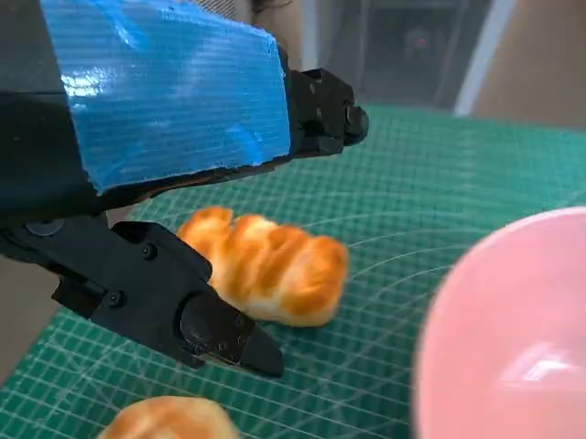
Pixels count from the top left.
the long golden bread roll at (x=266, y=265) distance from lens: 21.0 centimeters
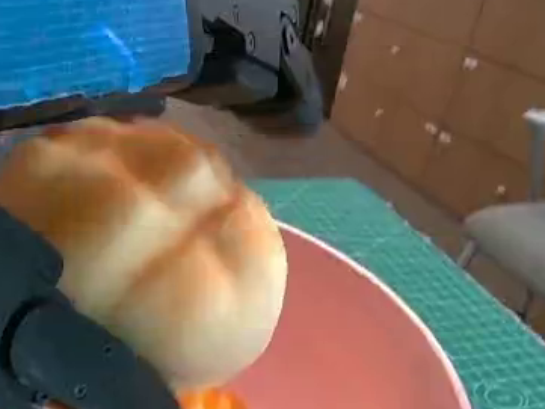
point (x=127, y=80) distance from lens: 7.8 centimeters
